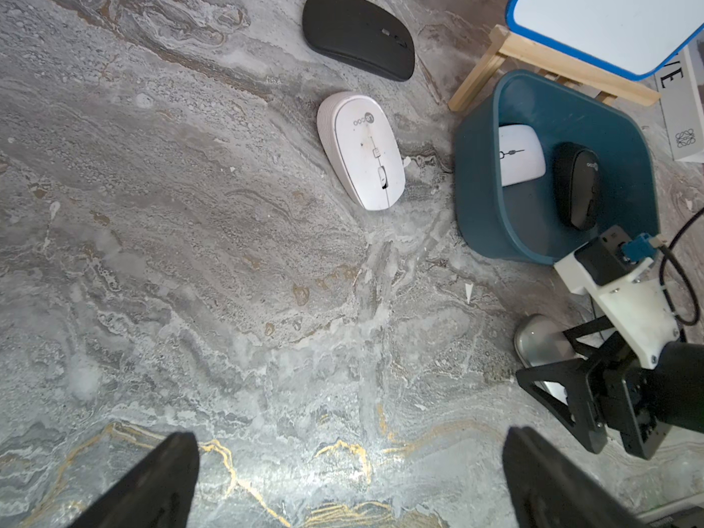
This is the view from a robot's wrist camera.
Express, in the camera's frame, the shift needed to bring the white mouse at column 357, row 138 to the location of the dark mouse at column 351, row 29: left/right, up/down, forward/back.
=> 0.5 cm to the left, 9.6 cm up and 2.5 cm forward
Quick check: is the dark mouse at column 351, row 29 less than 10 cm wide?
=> yes
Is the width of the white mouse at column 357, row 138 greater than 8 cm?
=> no
